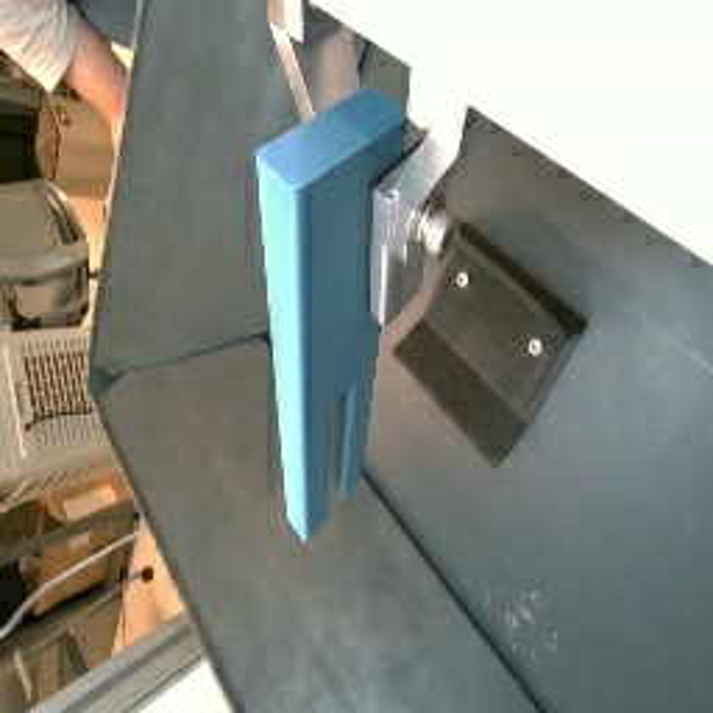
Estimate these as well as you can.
[request] What is the direct line distance between the spot at pixel (213, 689) and the spot at pixel (171, 162)? [cm] Say it as you would aloud.
[reply] forty-five centimetres
[request] What's the 3D distance the spot at pixel (48, 285) to the spot at pixel (32, 171)? [cm] Say it as you would aloud.
[reply] one hundred six centimetres
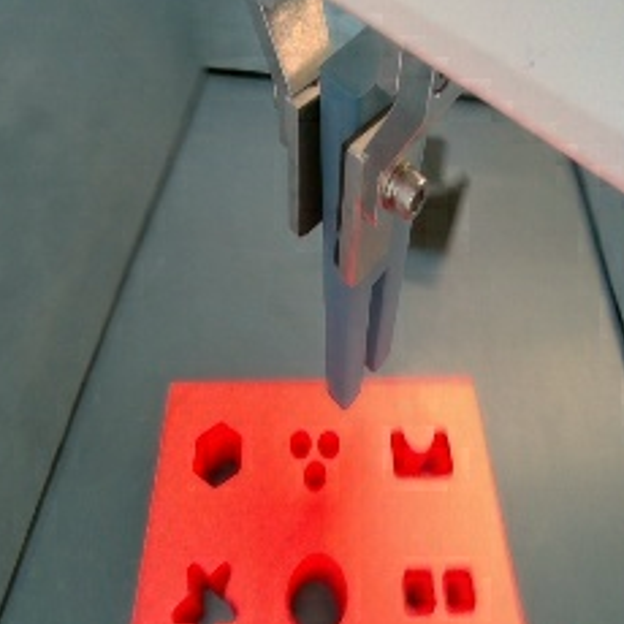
[request] What is the direct line distance between the spot at pixel (351, 80) and the spot at pixel (242, 231)? [cm] Say it as you would aloud.
[reply] thirty-six centimetres
[request] What's the 3D distance the spot at pixel (118, 52) to the spot at pixel (237, 191)? [cm] Say it as you would aloud.
[reply] eighteen centimetres
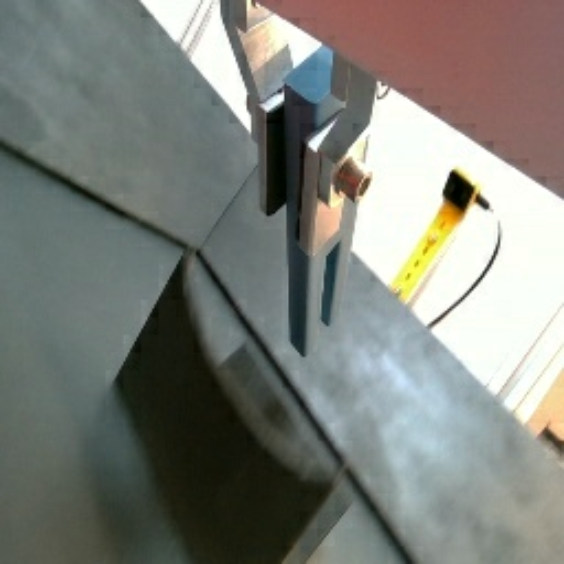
[request] What is the direct line distance between the spot at pixel (540, 457) and the spot at pixel (183, 269)? [cm] Say it as you would aloud.
[reply] forty-one centimetres
[request] What's the 3D distance the spot at pixel (197, 397) to the spot at pixel (329, 518)? [cm] Say it as you would aloud.
[reply] eleven centimetres
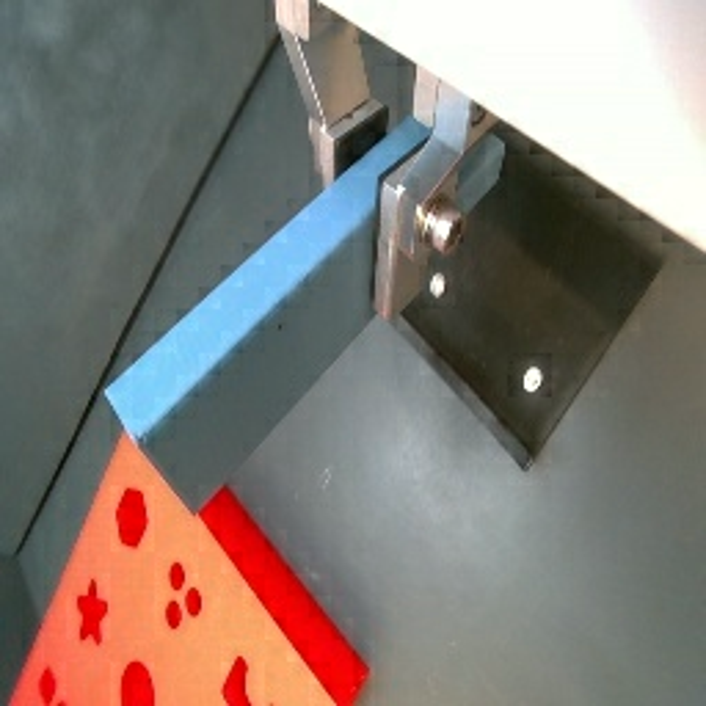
[request] What is the direct line distance between the spot at pixel (401, 519) and the spot at pixel (660, 241)? [cm] Say it as you would aloud.
[reply] twenty centimetres
[request] What's the 3D distance the spot at pixel (103, 205) to the spot at pixel (663, 572)? [cm] Say it as you would aloud.
[reply] forty-six centimetres
